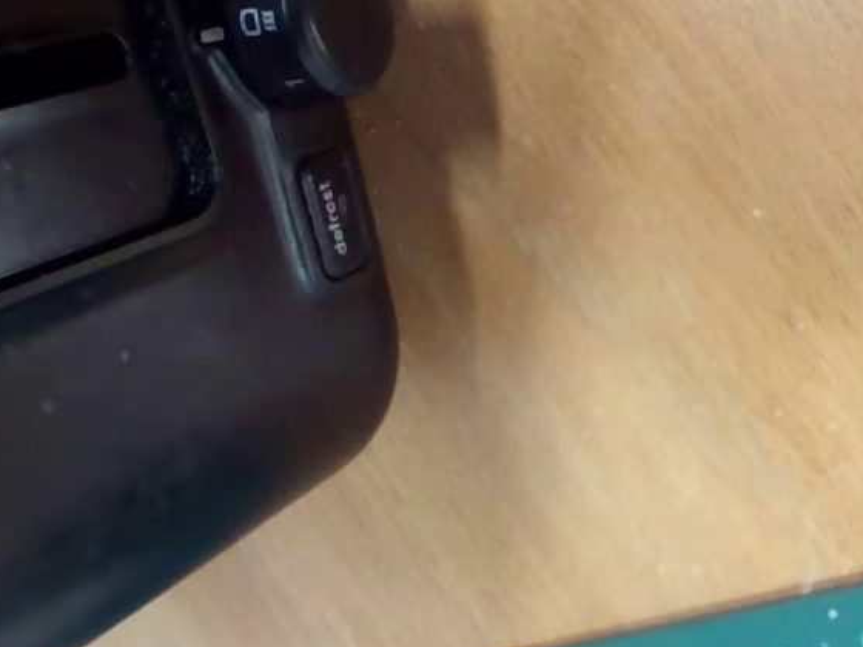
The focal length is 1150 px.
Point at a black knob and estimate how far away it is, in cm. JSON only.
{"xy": [307, 2], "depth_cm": 24.5}
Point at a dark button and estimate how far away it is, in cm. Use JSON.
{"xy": [329, 176], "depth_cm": 28.1}
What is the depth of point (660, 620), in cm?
35.6
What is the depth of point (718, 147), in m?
0.28
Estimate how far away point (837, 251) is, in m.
0.28
